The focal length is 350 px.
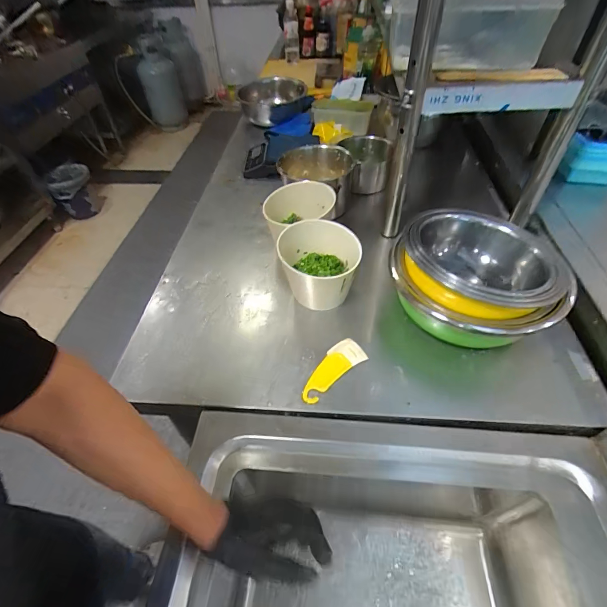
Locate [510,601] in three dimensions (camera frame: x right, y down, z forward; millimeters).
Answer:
(322, 462, 540)

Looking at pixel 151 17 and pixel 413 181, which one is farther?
pixel 151 17

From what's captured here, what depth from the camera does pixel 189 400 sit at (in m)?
0.530

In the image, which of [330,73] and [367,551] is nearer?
[367,551]

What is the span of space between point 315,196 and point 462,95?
30.3cm

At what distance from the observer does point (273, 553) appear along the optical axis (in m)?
0.360

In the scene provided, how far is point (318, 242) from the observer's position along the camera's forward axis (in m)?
0.650

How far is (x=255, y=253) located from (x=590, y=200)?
0.786 m

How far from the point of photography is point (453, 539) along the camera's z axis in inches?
23.51

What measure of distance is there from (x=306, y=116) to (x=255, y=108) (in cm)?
15.8

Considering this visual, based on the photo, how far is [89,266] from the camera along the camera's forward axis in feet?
6.643

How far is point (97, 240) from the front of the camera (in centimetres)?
206.3

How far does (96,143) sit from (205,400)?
8.123ft

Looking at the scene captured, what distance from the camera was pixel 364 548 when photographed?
1.942ft

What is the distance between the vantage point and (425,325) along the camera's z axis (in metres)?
0.568

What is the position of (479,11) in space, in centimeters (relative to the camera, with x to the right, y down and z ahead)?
(25.9, -43.0, 51.2)

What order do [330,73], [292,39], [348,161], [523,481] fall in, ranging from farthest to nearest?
1. [330,73]
2. [292,39]
3. [348,161]
4. [523,481]

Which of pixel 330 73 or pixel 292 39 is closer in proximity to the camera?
pixel 292 39

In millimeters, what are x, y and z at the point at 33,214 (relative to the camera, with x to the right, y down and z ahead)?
(-1510, -498, 1945)

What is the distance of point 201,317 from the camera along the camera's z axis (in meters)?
0.640

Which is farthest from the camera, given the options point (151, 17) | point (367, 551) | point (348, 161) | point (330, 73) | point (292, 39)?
point (151, 17)

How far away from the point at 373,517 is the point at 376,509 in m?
0.027

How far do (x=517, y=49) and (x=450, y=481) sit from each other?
0.746 m
